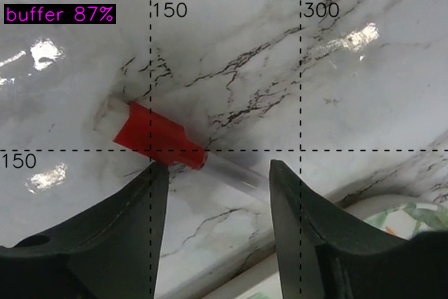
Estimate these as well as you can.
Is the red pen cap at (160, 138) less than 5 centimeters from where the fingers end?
yes
